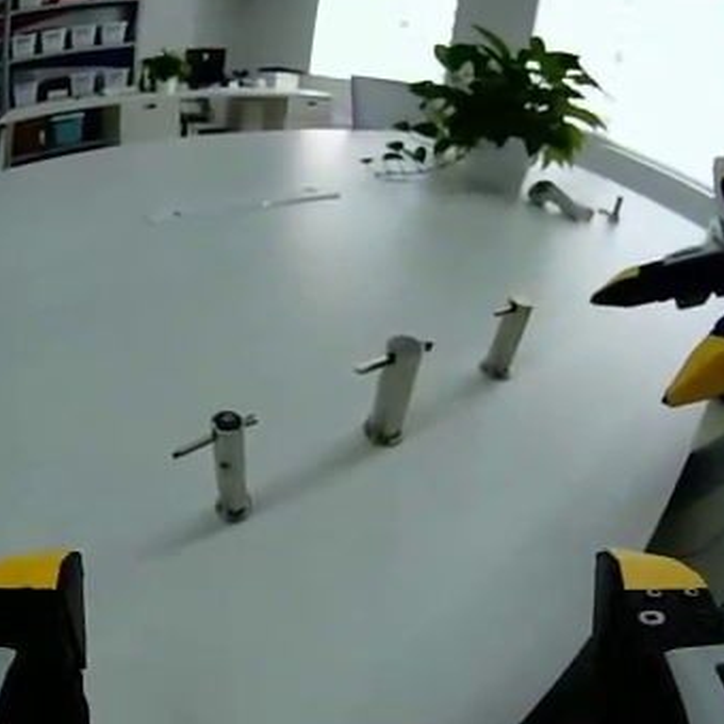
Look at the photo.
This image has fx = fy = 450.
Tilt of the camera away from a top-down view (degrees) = 54°
